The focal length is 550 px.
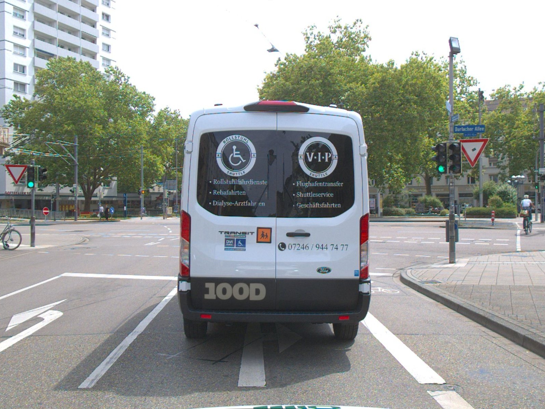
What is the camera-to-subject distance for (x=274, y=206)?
5.29 meters

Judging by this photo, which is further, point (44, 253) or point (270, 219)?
point (44, 253)

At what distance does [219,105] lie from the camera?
17.9 ft

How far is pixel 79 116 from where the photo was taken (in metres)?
71.5

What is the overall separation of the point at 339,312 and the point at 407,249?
14.5 metres

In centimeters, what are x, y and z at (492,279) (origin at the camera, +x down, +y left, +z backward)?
(136, -415, -1043)

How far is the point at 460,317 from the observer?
772 cm

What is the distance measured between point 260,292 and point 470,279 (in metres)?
6.65

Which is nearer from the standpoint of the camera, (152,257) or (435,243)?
(152,257)

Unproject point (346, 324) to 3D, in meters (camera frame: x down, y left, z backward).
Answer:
(1.07, -0.70, -5.16)

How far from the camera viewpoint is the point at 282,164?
539cm

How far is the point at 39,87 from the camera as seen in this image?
75.1 metres

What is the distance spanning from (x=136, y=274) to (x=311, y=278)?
8230mm

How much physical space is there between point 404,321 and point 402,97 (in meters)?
51.0

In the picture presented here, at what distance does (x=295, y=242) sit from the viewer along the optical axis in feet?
17.3

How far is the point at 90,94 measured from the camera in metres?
71.9

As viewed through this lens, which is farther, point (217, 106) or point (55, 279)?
point (55, 279)

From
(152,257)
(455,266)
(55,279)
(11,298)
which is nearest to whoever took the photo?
(11,298)

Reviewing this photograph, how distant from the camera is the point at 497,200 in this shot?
53.3 metres

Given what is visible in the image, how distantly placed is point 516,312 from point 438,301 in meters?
1.64

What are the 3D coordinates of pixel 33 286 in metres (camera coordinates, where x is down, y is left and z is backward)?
(1.58, 4.79, -11.02)

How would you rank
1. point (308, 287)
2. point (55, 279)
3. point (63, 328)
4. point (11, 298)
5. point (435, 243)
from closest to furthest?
1. point (308, 287)
2. point (63, 328)
3. point (11, 298)
4. point (55, 279)
5. point (435, 243)

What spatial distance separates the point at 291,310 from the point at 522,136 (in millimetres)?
76400
